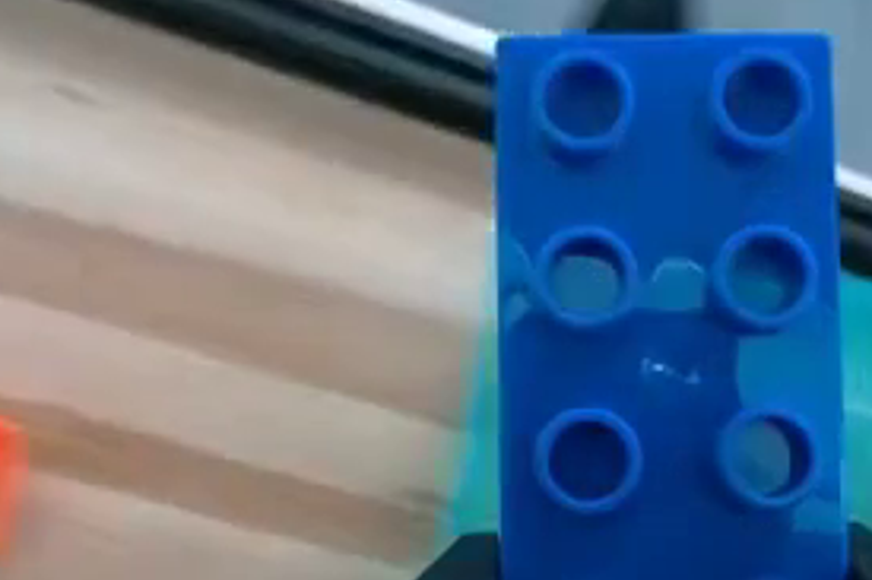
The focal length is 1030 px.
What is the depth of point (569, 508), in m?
0.090
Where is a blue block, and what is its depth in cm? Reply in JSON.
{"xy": [673, 423], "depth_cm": 9.2}
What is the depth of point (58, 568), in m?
0.270
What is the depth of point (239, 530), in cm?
28.7
